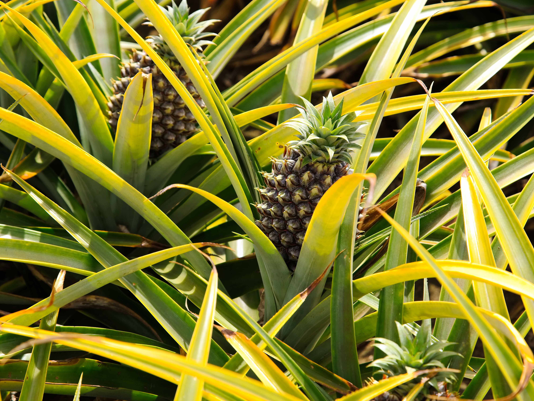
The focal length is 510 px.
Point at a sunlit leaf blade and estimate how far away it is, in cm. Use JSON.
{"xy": [348, 244], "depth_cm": 70.3}
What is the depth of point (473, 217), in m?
0.662
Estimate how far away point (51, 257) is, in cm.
79.0
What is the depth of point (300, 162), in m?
0.736
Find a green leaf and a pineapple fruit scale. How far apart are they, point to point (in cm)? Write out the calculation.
Green leaf: at (397, 240), depth: about 71.7 cm
Pineapple fruit scale: at (306, 173), depth: about 73.5 cm
Gap in the image plane: about 15.7 cm
Depth gap = 73.5 - 71.7 = 1.8 cm
Straight-line distance = sqrt(gap in the image plane^2 + depth gap^2) = sqrt(15.7^2 + 1.8^2) = 15.8 cm
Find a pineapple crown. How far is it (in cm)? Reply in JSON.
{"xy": [413, 356], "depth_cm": 60.9}
